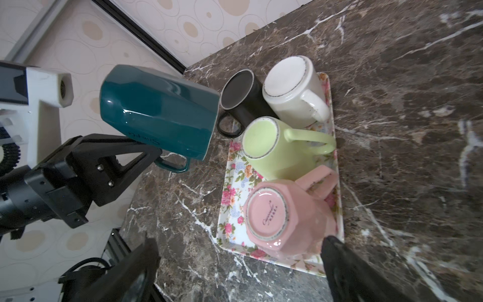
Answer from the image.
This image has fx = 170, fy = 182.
From the fingertips, the nearer of the pink mug at (289, 216) and the teal mug at (161, 109) is the pink mug.
From the end effector fingertips to the black mug at (244, 104) it is 22 centimeters.
To reach the green mug at (279, 152), the hand has to go right.
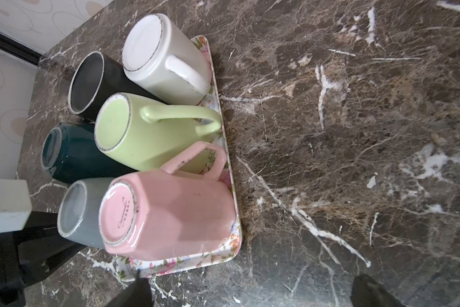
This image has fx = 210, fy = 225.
From the fingertips, the nearer of the tray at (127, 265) and the pink mug at (166, 209) is the pink mug.
From the end effector fingertips to the green mug at (143, 131) it is 17 centimeters.
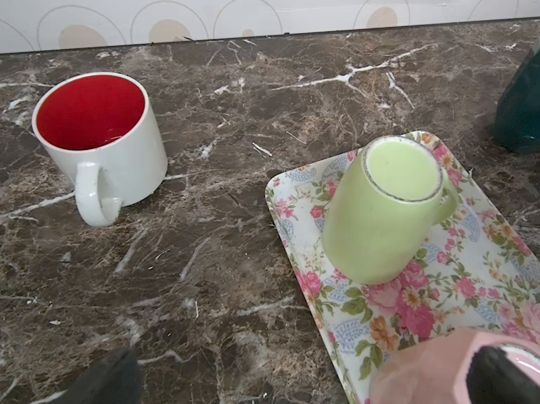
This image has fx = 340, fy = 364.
From the end effector fingertips to the light green mug it is 14 centimeters.
